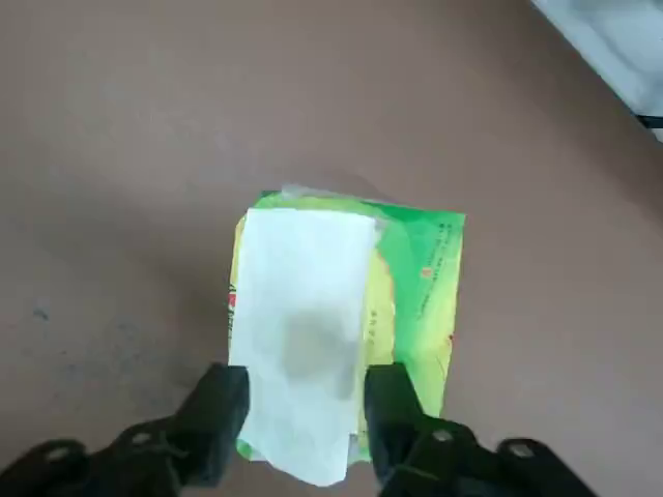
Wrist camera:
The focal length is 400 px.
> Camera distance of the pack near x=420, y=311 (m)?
About 0.202 m.
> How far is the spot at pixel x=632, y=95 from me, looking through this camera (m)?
About 0.288 m.
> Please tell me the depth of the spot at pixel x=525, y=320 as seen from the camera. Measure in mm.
About 272 mm.
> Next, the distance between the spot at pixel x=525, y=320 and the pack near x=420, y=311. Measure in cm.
About 11.3 cm.
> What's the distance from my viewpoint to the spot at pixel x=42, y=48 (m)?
About 0.198 m.
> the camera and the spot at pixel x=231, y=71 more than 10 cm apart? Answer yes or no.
Yes.
